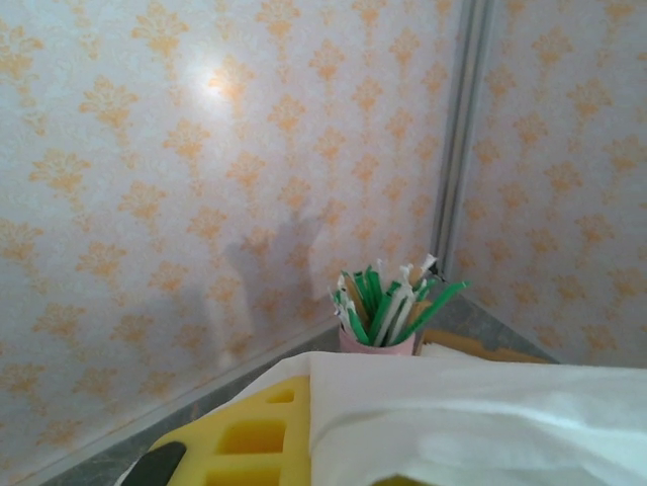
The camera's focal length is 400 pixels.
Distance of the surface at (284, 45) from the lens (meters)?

Around 0.503m

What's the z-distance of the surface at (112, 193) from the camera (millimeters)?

Around 471mm

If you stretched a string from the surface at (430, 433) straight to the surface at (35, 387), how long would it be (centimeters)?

Around 63.2cm

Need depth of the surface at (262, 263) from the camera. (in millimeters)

Around 651mm

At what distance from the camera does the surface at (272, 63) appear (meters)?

Around 0.504m

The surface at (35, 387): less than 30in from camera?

Yes

